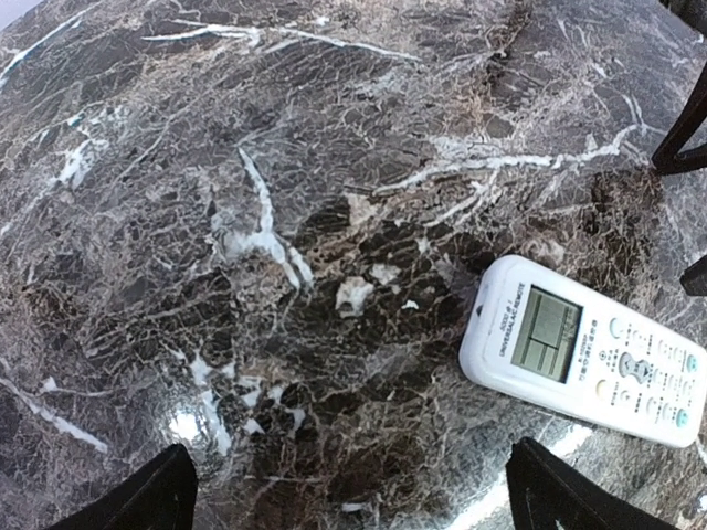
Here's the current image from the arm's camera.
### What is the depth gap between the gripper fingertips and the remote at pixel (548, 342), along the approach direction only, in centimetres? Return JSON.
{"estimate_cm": 3.7}

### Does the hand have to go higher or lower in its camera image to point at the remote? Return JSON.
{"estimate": "up"}

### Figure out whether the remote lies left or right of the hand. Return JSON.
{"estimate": "right"}

